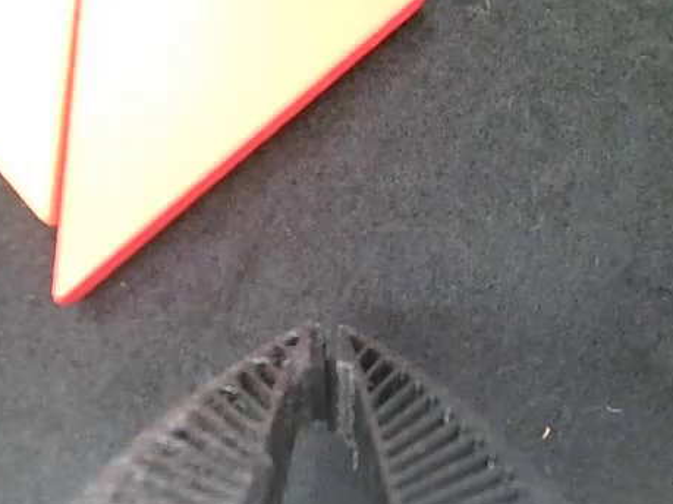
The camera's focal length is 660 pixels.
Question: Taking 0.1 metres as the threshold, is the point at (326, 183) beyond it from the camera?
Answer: Yes

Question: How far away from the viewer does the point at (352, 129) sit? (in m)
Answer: Estimated at 0.150 metres.

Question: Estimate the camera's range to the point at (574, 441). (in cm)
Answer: It's 14.4 centimetres away.

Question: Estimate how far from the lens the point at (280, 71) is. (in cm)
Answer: Somewhere near 14.1 centimetres.

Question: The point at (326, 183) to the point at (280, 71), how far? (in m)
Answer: That's roughly 0.026 metres.

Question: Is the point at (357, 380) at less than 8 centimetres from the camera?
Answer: No

